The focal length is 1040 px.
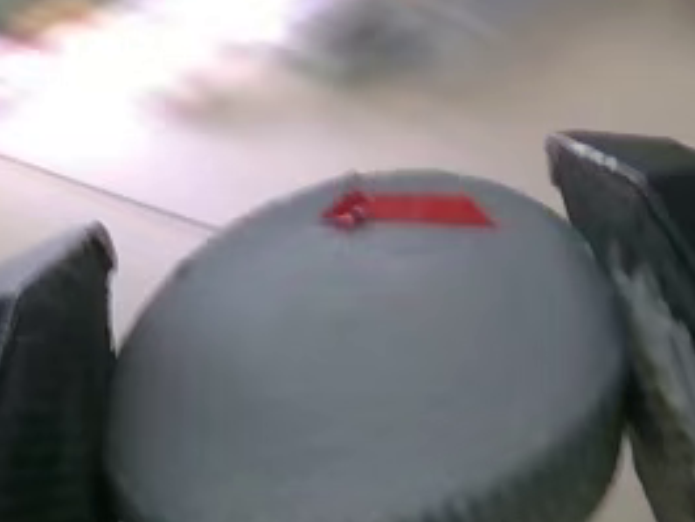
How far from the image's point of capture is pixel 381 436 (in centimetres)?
7.7

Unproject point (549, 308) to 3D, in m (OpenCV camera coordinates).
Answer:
(0.016, 0.003, 0.083)

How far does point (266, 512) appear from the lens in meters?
0.075

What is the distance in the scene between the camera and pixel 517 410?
0.077 meters

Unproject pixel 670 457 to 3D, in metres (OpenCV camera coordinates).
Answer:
(0.023, 0.014, 0.078)

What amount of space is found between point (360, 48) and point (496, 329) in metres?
0.478

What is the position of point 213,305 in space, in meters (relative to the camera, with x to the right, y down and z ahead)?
(-0.012, 0.004, 0.092)

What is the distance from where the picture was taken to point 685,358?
0.073m

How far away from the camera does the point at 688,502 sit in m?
0.076

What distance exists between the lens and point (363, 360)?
82 millimetres

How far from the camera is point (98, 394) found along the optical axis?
8.9 centimetres

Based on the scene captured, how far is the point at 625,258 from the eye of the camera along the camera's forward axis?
83 millimetres

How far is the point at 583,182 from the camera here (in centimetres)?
9.4
